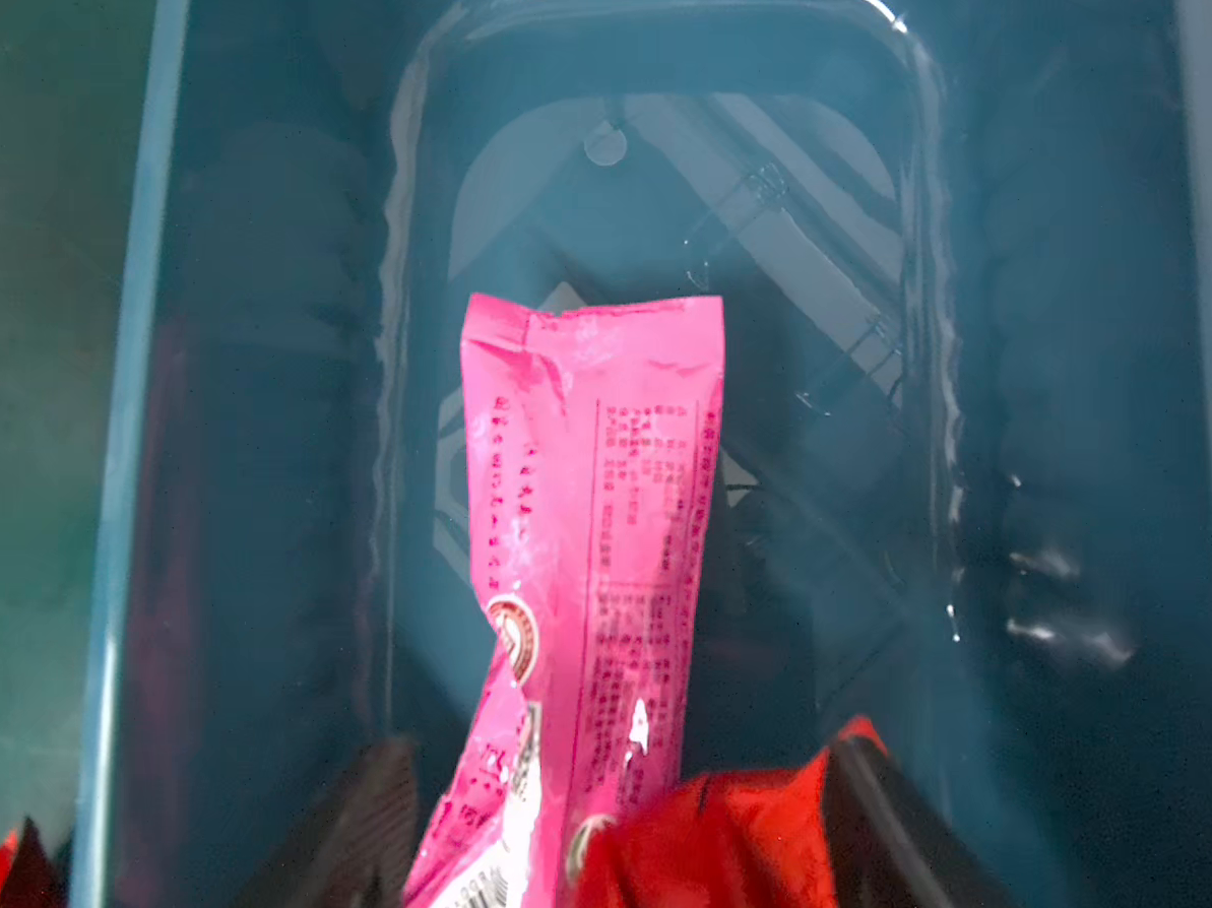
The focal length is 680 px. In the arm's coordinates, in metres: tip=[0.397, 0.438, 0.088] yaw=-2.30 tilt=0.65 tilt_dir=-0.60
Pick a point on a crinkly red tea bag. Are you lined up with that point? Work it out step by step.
Crinkly red tea bag: pixel (712, 889)
Spot straight below the gripper: (623, 748)
Error right in the picture ≈ 0.014 m
Error up in the picture ≈ -0.016 m
Picture right, in the arm's axes = (cos(yaw), sin(yaw)) = (cos(-2.30), sin(-2.30)) = (-0.666, -0.746)
Picture up, in the arm's axes = (-sin(yaw), cos(yaw)) = (0.746, -0.666)
Move = error right · picture right + error up · picture up = 0.014 · (-0.666, -0.746) + (-0.016) · (0.746, -0.666) = (-0.021, 0.000) m
New position = tip + move = (0.397, 0.438) + (-0.021, 0.000) = (0.376, 0.438) m
Length of the move = √((-0.021)² + 0.000²) = 0.021 m
Lined up (within 0.02 m)? 0.021 ≥ 0.02, so no
